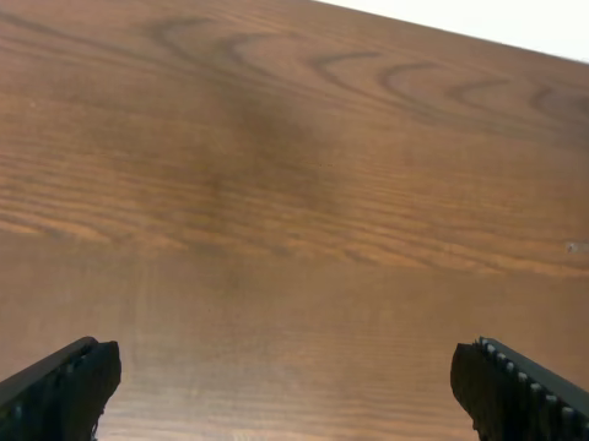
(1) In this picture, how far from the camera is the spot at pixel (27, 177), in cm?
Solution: 38.0 centimetres
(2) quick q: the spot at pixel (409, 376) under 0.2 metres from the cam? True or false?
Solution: False
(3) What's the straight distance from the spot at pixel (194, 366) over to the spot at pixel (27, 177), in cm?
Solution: 24.4 centimetres
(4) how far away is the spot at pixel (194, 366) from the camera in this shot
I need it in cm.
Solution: 37.1 centimetres
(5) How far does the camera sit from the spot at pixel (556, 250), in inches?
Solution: 20.3 inches
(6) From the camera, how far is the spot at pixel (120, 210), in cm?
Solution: 39.4 centimetres
